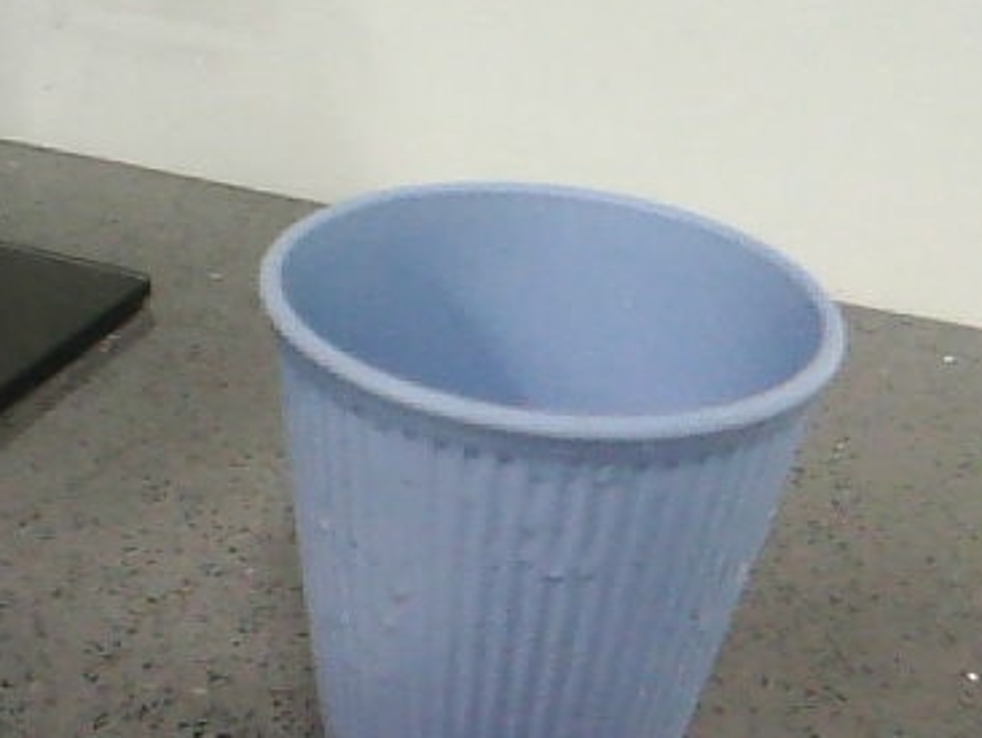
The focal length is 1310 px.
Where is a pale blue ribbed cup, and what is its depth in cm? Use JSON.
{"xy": [551, 385], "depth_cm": 22.3}
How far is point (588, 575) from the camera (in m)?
0.164
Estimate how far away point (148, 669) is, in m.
0.273
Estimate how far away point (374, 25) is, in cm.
46.5
